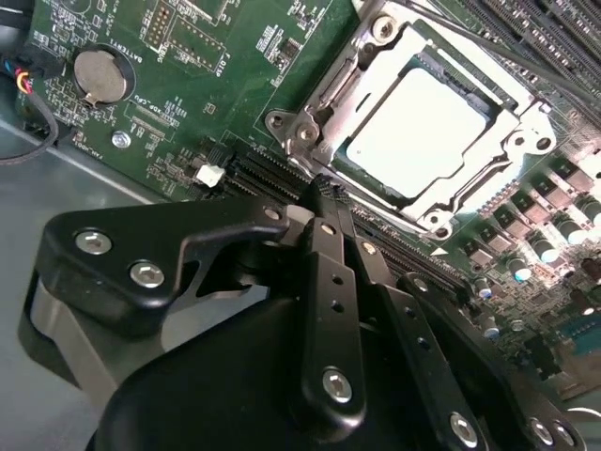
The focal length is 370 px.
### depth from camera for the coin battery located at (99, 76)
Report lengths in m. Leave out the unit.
0.142

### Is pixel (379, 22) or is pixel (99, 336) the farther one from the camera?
pixel (379, 22)

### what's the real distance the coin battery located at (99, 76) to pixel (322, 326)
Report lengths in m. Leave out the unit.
0.131

